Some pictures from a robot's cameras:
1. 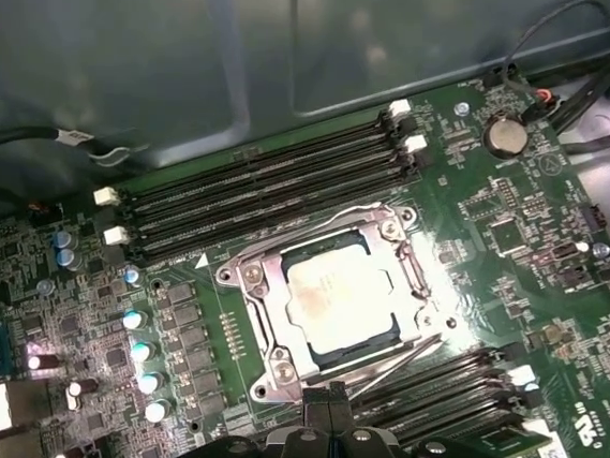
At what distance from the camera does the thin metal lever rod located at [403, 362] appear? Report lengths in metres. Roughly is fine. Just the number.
0.19
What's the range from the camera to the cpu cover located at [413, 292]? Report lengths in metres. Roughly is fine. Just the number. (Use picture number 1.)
0.20
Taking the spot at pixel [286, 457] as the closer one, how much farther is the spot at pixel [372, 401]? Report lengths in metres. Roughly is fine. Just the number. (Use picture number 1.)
0.09
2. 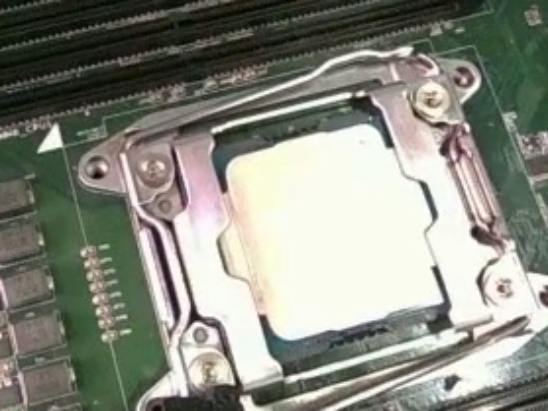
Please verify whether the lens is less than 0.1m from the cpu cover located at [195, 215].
No
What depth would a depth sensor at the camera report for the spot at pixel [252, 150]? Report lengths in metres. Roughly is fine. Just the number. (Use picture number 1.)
0.22
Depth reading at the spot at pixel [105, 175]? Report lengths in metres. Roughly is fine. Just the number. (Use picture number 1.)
0.21
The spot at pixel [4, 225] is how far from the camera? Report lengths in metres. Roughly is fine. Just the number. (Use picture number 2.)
0.17
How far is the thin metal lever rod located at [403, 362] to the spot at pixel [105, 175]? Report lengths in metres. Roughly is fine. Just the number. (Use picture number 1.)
0.17
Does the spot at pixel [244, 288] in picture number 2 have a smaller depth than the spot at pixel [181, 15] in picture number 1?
No
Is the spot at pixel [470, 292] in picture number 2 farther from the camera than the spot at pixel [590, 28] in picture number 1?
No
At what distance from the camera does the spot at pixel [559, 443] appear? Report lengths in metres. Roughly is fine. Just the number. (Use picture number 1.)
0.19
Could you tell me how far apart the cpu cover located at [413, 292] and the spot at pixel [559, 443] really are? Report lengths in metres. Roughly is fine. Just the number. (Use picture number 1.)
0.09
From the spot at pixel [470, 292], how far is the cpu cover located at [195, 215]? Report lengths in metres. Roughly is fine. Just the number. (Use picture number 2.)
0.06
